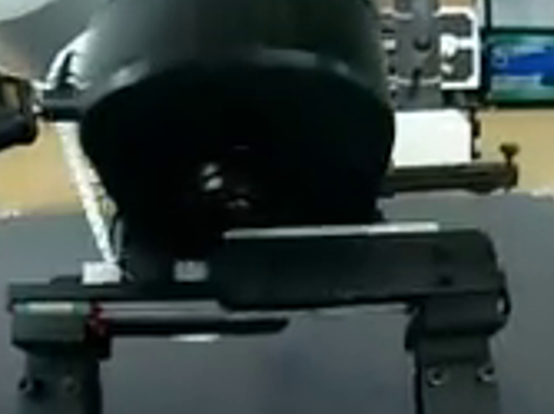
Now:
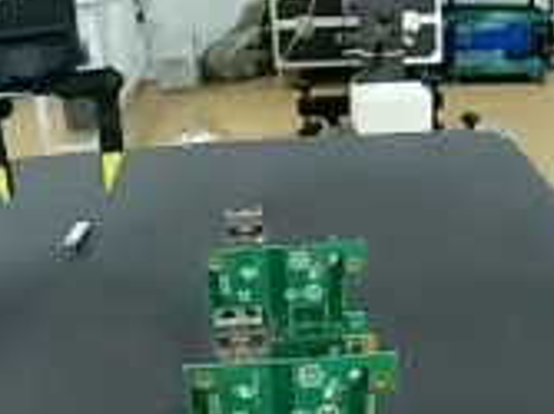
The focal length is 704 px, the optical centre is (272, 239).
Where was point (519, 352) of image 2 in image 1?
out of view
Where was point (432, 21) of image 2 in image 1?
[469, 45]
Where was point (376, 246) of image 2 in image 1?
hidden
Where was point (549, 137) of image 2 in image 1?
out of view
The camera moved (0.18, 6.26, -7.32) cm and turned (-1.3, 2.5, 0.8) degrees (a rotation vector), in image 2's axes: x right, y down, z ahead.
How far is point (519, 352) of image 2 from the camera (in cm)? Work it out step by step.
In image 1: out of view, so can't triangulate
Estimated depth ≈ 43.8 cm
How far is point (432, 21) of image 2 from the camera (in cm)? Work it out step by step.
In image 1: (469, 45)
Lens distortion: too large to triangulate
Estimated depth ≈ 330.5 cm
